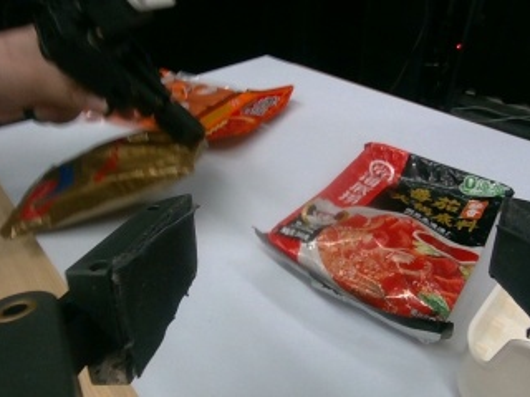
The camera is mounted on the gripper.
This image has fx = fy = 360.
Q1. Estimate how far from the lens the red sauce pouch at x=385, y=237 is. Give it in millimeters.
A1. The red sauce pouch at x=385, y=237 is at a depth of 265 mm.

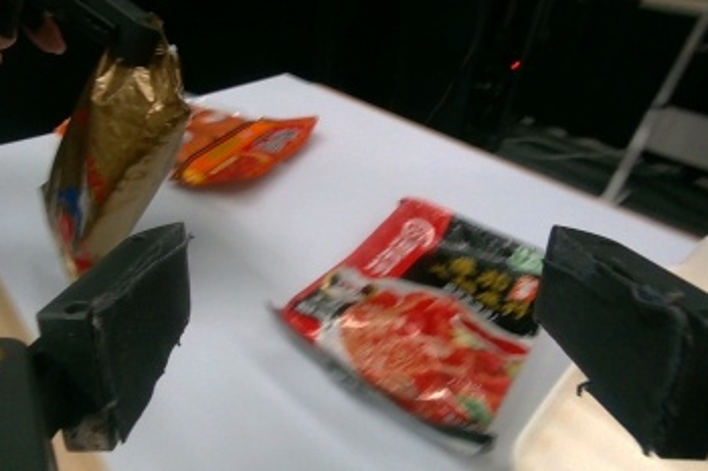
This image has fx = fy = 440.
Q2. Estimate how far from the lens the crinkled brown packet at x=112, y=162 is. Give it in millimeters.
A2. The crinkled brown packet at x=112, y=162 is at a depth of 248 mm.

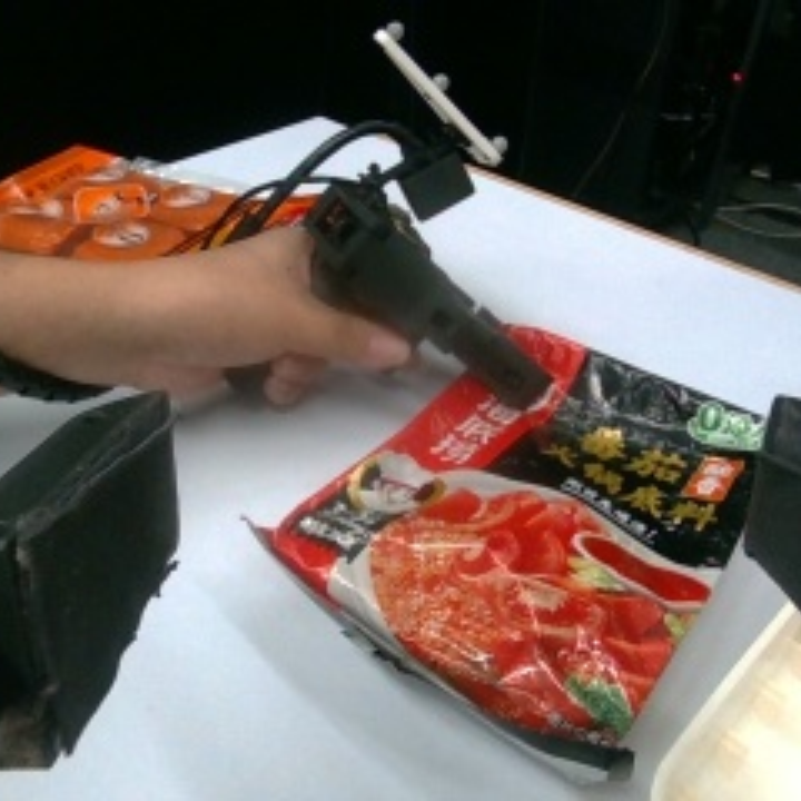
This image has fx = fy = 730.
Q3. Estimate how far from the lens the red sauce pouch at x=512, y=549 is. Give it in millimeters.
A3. The red sauce pouch at x=512, y=549 is at a depth of 256 mm.

